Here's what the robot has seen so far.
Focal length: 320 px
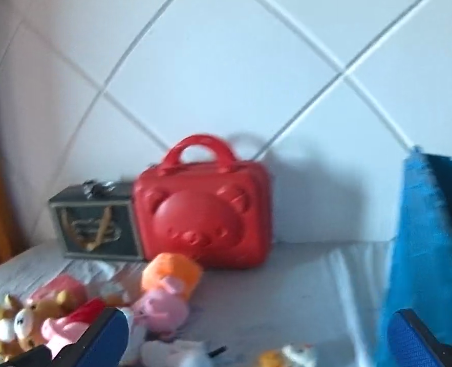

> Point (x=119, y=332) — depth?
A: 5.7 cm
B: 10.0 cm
B
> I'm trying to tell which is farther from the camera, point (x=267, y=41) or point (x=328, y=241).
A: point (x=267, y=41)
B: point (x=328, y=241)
B
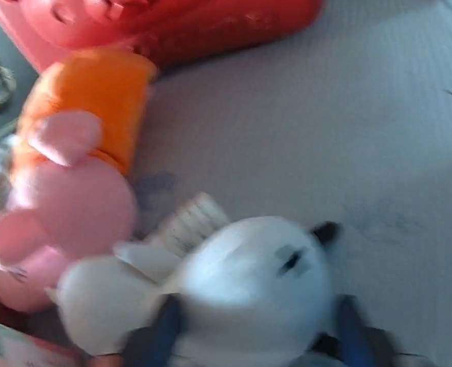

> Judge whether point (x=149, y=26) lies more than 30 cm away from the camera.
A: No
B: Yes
A
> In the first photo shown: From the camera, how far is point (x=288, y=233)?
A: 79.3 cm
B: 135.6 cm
A
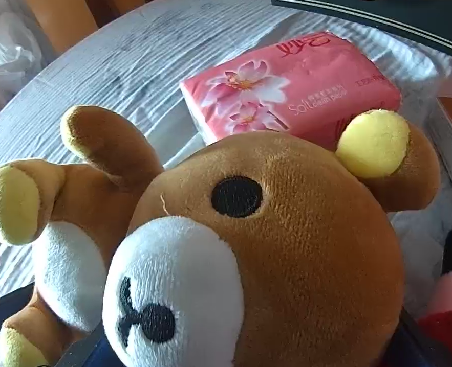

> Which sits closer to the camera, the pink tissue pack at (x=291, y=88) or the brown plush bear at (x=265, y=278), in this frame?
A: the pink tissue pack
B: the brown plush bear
B
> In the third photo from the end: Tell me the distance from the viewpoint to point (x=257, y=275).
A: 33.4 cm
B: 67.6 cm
B
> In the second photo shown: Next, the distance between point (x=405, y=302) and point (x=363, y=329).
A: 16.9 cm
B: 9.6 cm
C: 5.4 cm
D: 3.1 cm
C
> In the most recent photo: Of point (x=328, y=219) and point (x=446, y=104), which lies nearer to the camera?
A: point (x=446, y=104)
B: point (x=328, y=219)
B
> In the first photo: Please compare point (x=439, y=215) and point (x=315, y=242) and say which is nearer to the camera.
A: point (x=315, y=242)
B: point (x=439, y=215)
B
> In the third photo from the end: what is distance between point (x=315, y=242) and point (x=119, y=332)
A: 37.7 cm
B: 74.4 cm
B
